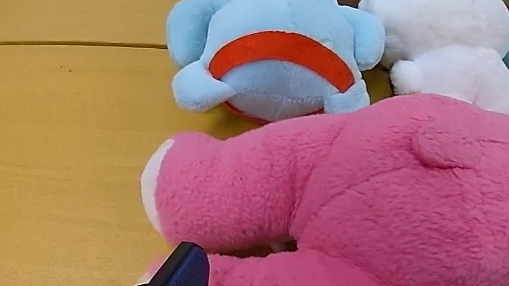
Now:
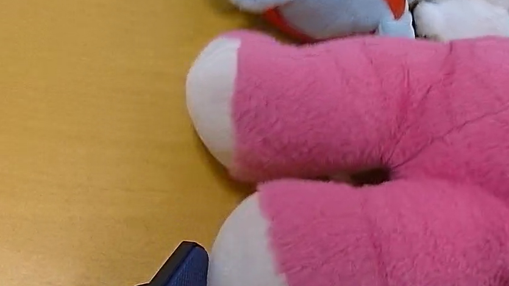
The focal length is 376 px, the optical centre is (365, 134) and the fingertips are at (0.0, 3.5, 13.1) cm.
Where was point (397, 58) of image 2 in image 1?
[289, 141]
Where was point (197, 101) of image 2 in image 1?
[144, 193]
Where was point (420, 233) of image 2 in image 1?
out of view
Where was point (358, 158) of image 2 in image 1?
[259, 233]
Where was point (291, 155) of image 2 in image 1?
[198, 233]
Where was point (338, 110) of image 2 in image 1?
[228, 194]
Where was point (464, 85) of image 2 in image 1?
[337, 159]
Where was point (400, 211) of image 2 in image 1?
[252, 281]
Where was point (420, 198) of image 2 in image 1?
[280, 269]
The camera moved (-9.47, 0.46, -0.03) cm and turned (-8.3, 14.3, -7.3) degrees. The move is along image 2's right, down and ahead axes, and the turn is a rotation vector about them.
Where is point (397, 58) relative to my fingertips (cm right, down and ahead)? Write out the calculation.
In image 1: (289, 141)
Lens distortion: small
Without the rotation = (289, 141) rotated by (8.3, -14.3, 7.3) degrees = (186, 67)
Shift in x = 186 - 397 = -211 px
Pixels from centre = 186 - 365 = -179 px
Depth = (focal length * move right - pixels from centre * move ahead) / shift = (376 * (-9.47) - (-179) * (-0.03)) / (-211) = (-3560.72 - 5.37) / (-211) = -3566.09 / (-211) = 16.9 cm
Right of the camera = (x - centre x) * depth / focal length = (397 - 365) * 16.9 / 376 = 1.4 cm
Down from the camera = (y - centre y) * depth / focal length = (58 - 134) * 16.9 / 376 = -3.4 cm
From the fingertips = (right, down, depth) - fingertips = (1.4, -3.4, 16.9) - (0.0, 3.5, 13.1) = (1.4, -6.9, 3.8) cm
If I closed now, would that point be between the fingertips? no
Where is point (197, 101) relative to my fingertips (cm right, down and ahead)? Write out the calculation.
In image 1: (144, 193)
Lens distortion: too large to triangulate
Estimated depth: about 14.7 cm
Right of the camera: about -7.1 cm
Down from the camera: about -1.4 cm
From the fingertips = (right, down, depth) - fingertips = (-7.1, -1.4, 14.7) - (0.0, 3.5, 13.1) = (-7.1, -4.9, 1.6) cm
If I closed now, would that point be between the fingertips? no
